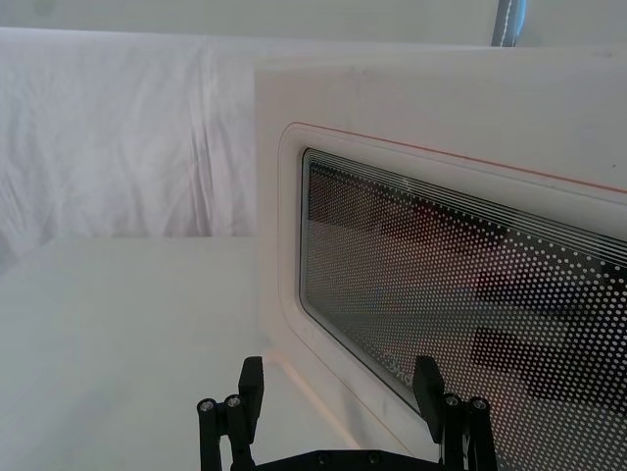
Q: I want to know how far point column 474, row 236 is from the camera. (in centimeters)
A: 17.0 centimeters
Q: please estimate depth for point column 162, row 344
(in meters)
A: 0.386 meters
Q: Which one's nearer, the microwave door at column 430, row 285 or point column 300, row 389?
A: the microwave door at column 430, row 285
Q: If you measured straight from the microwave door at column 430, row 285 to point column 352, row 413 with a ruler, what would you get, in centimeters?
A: 12.6 centimeters
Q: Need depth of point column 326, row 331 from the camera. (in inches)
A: 11.1 inches
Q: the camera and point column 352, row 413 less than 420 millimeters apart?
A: yep
